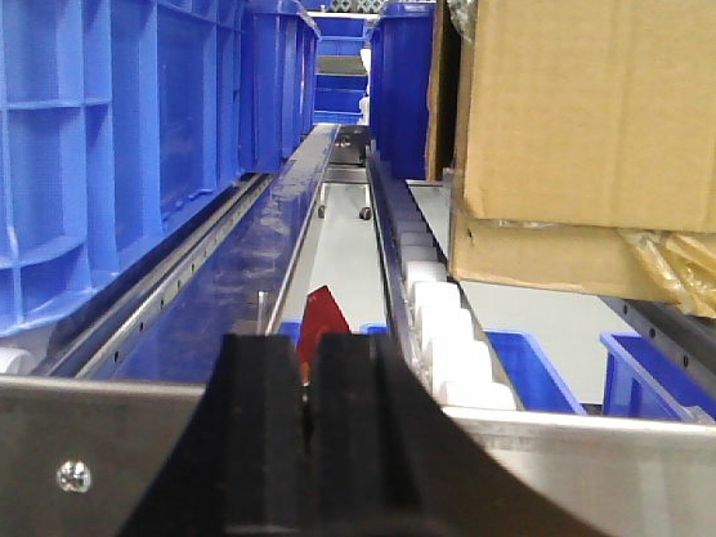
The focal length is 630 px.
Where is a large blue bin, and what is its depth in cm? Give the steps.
Location: (402, 31)
Edge pixels: (394, 173), (404, 3)
Span in pixels = √((404 − 394)² + (173 − 3)²) = 170 px
Real span ≈ 16.8 cm
Distance = focal length × real span / span in pixels = 630 × 16.8 / 170 = 62.3 cm
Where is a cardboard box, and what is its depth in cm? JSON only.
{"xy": [585, 137], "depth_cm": 29.2}
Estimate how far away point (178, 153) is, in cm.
41.2
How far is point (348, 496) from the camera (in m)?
0.071
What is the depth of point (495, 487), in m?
0.070
